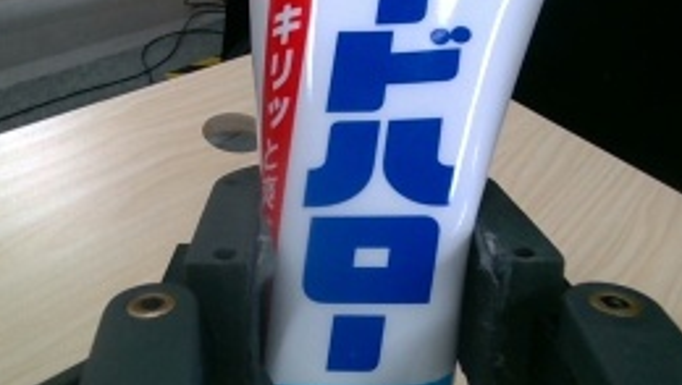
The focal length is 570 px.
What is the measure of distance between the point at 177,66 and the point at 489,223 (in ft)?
5.666

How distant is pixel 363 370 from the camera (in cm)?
8.4

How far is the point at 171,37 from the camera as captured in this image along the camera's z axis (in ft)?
5.891

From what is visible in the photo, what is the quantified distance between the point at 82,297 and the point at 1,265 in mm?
48

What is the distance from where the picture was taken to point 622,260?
39.9cm

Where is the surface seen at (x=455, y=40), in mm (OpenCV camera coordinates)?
(16, -21, 79)

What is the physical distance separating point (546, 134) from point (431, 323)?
44.9 cm

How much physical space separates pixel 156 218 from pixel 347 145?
27.8cm

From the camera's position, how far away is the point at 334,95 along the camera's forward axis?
0.262ft

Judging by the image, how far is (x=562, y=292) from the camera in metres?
0.079

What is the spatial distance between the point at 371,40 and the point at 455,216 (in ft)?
0.091

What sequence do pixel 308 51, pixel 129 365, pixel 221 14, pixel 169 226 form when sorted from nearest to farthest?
pixel 129 365 < pixel 308 51 < pixel 169 226 < pixel 221 14

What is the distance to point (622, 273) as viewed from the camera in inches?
15.31

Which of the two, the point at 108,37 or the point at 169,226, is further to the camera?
the point at 108,37

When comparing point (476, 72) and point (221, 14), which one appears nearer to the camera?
point (476, 72)

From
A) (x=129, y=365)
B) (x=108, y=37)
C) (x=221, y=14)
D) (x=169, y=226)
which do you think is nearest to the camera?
(x=129, y=365)

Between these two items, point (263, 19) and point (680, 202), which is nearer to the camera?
point (263, 19)

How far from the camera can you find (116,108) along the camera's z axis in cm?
40.3

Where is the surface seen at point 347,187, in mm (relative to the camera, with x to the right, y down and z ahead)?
(1, -1, 82)

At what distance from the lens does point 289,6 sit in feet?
0.259

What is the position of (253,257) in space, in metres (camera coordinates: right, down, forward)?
(-0.012, 0.009, 0.078)

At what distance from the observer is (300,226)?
8.3 cm
